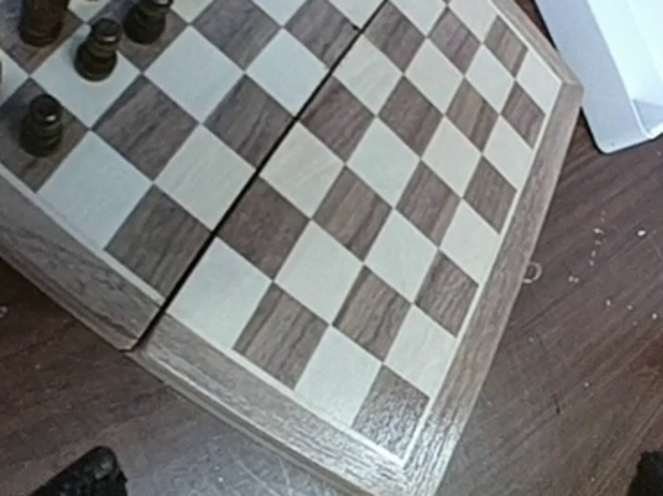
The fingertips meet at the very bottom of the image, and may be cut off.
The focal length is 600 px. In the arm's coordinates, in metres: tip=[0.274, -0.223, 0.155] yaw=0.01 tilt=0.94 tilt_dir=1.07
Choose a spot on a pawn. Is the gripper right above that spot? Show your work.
Pawn: at (95, 59)
Going straight down, the gripper lands at: (163, 428)
Offset right in the image: about -0.049 m
Offset up in the image: about 0.122 m
Image right, in the arm's axes = (cos(yaw), sin(yaw)) = (cos(0.01), sin(0.01)) = (1.000, 0.010)
Image up, in the arm's axes = (-sin(yaw), cos(yaw)) = (-0.010, 1.000)
Move = offset right * image right + offset up * image up = -0.049 * (1.000, 0.010) + 0.122 * (-0.010, 1.000) = (-0.050, 0.122) m
New position = tip + move = (0.274, -0.223) + (-0.050, 0.122) = (0.224, -0.101) m
Distance to move = sqrt((-0.050)^2 + 0.122^2) = 0.132 m
Lined up (within 0.02 m)? 0.132 >= 0.02, so no
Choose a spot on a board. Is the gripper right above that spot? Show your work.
Board: at (291, 206)
Going straight down, the gripper lands at: (163, 428)
Offset right in the image: about 0.038 m
Offset up in the image: about 0.090 m
Image right, in the arm's axes = (cos(yaw), sin(yaw)) = (cos(0.01), sin(0.01)) = (1.000, 0.010)
Image up, in the arm's axes = (-sin(yaw), cos(yaw)) = (-0.010, 1.000)
Move = offset right * image right + offset up * image up = 0.038 * (1.000, 0.010) + 0.090 * (-0.010, 1.000) = (0.037, 0.090) m
New position = tip + move = (0.274, -0.223) + (0.037, 0.090) = (0.311, -0.133) m
Distance to move = sqrt(0.037^2 + 0.090^2) = 0.097 m
Lined up (within 0.02 m)? 0.097 >= 0.02, so no
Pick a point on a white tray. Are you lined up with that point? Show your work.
White tray: at (649, 65)
Going straight down, the gripper lands at: (163, 428)
Offset right in the image: about 0.331 m
Offset up in the image: about 0.258 m
Image right, in the arm's axes = (cos(yaw), sin(yaw)) = (cos(0.01), sin(0.01)) = (1.000, 0.010)
Image up, in the arm's axes = (-sin(yaw), cos(yaw)) = (-0.010, 1.000)
Move = offset right * image right + offset up * image up = 0.331 * (1.000, 0.010) + 0.258 * (-0.010, 1.000) = (0.328, 0.261) m
New position = tip + move = (0.274, -0.223) + (0.328, 0.261) = (0.602, 0.038) m
Distance to move = sqrt(0.328^2 + 0.261^2) = 0.419 m
Lined up (within 0.02 m)? 0.419 >= 0.02, so no
